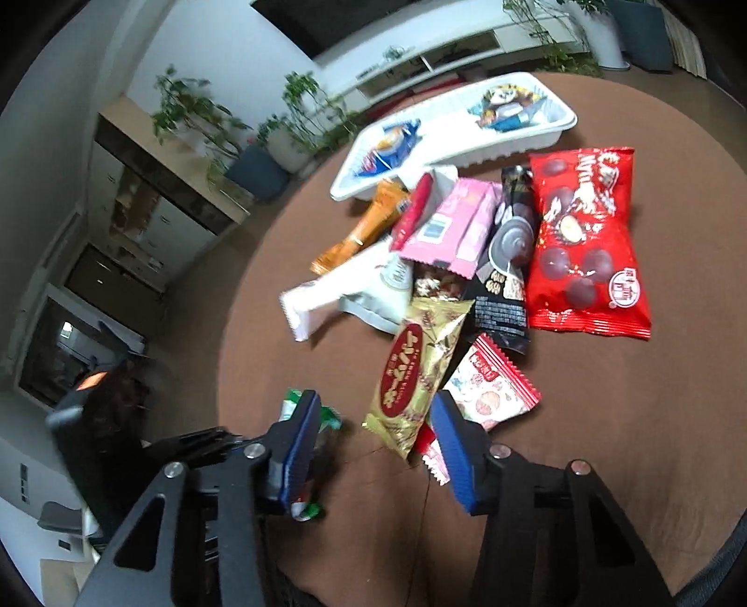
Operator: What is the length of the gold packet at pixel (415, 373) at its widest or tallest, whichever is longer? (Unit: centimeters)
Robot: Approximately 8.1 cm.
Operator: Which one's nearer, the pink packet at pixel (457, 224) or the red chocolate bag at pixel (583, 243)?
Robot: The red chocolate bag.
